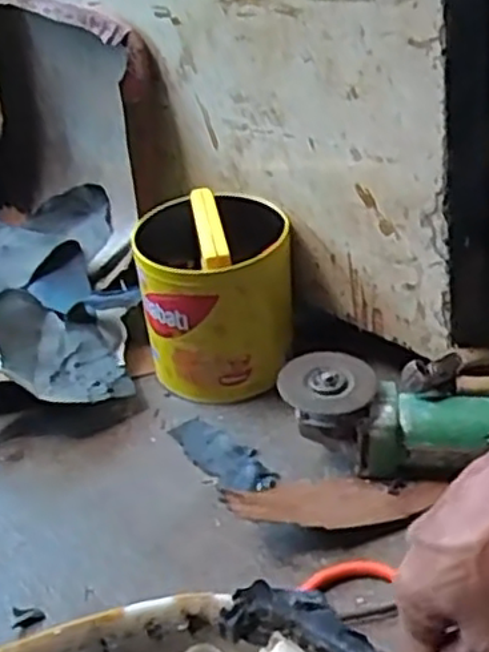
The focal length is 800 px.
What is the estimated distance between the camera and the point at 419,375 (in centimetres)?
67.0

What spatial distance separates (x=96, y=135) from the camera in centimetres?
91.7

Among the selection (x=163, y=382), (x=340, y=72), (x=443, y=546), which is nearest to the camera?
(x=443, y=546)

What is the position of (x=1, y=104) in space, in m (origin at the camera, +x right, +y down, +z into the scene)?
(-0.344, -0.315, 1.106)

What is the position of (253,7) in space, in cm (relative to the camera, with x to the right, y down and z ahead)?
(0.8, -27.0, 66.2)

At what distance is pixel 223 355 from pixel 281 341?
2.48 inches

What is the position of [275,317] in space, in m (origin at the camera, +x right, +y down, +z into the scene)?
(0.028, -0.009, 0.754)

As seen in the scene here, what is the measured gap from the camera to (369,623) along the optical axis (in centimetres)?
58.3

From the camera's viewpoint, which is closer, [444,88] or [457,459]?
[444,88]

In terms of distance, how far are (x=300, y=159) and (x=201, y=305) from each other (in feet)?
0.525

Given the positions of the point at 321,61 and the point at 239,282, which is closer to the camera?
the point at 321,61

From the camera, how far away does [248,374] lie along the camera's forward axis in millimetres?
770

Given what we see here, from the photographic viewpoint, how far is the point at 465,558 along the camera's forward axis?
359mm

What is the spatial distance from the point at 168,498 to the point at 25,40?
589 millimetres

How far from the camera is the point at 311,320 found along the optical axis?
0.825 m

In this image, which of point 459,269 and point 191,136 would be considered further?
point 191,136

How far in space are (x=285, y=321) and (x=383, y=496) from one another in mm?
187

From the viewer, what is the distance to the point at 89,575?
0.640 m

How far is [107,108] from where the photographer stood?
866 mm

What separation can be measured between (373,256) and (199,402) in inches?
8.68

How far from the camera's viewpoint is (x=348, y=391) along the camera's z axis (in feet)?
2.176

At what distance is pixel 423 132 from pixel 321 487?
11.71 inches

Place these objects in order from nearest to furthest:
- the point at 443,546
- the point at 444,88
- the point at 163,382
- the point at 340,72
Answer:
the point at 443,546, the point at 444,88, the point at 340,72, the point at 163,382
